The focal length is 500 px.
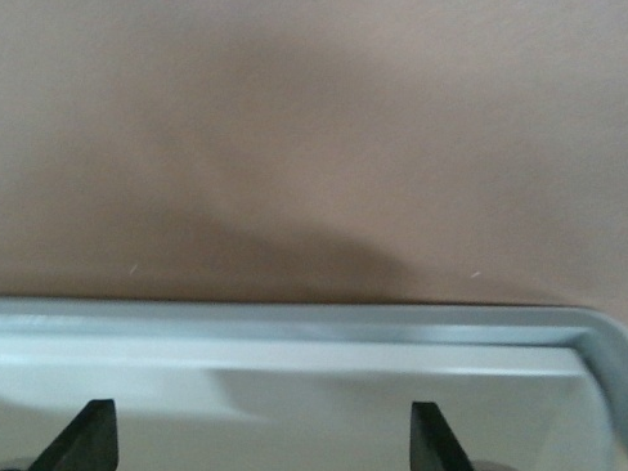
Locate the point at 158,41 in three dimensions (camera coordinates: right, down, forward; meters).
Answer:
(-0.045, -0.056, 0.141)

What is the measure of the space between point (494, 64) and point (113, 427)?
0.153 metres

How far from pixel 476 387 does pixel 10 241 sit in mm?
175

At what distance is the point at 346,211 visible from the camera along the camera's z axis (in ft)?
0.551

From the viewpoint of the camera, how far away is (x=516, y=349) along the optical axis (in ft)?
0.569

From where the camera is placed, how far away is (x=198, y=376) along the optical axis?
0.174 metres

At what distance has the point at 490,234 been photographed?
0.559ft

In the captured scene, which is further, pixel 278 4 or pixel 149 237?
pixel 149 237

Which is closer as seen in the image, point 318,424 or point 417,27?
point 417,27

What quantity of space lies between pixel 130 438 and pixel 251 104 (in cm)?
14.1

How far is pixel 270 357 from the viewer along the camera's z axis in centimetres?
17.0

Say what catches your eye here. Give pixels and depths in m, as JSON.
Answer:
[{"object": "drawer", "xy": [268, 337], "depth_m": 0.174}]

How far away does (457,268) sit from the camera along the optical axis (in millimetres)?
178

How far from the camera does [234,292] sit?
18.8 cm

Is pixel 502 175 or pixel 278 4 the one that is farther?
pixel 502 175

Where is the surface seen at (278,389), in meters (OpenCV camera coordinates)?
(-0.013, 0.055, 0.177)

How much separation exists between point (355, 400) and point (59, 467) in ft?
0.327

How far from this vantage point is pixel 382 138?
15.4cm
